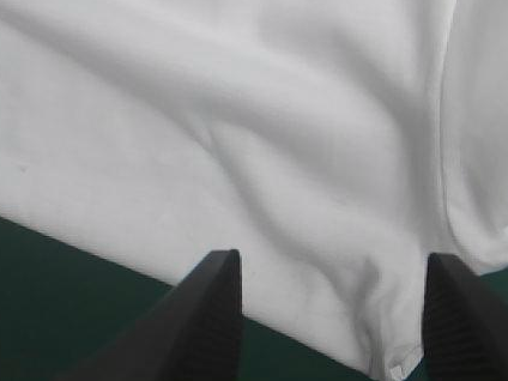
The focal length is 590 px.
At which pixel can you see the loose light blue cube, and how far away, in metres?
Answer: Loose light blue cube not found
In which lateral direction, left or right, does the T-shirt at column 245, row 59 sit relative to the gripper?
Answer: left
